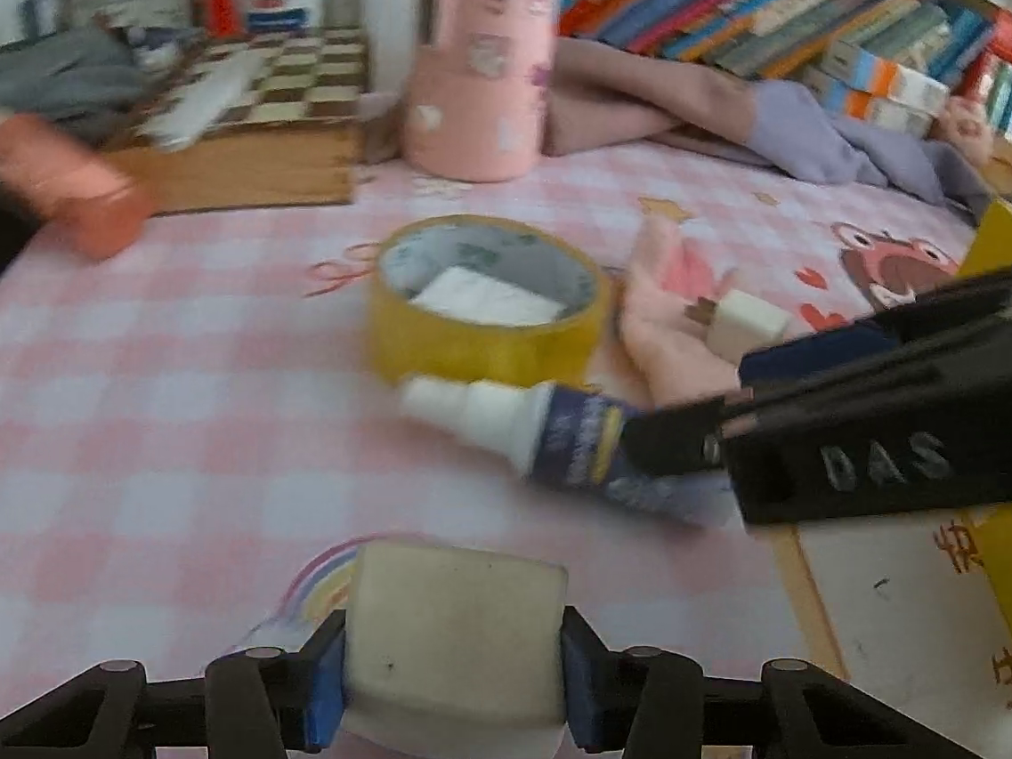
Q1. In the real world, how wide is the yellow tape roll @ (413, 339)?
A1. 8.6 cm

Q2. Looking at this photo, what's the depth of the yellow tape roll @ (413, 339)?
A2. 22.7 cm

